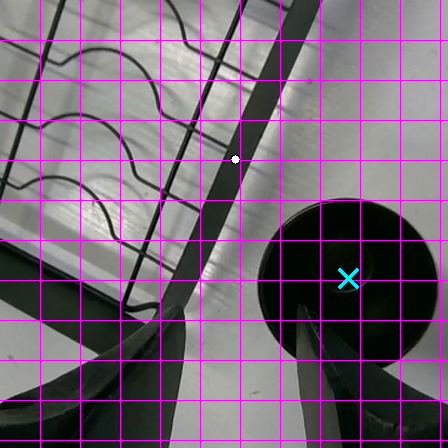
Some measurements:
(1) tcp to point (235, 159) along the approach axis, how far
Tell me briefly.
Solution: 7.9cm.
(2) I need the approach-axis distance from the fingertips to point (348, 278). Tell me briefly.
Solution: About 7.2cm.
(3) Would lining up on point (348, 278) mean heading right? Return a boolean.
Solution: true
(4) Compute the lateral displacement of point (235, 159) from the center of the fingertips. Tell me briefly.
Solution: 0.3cm left, more or less.
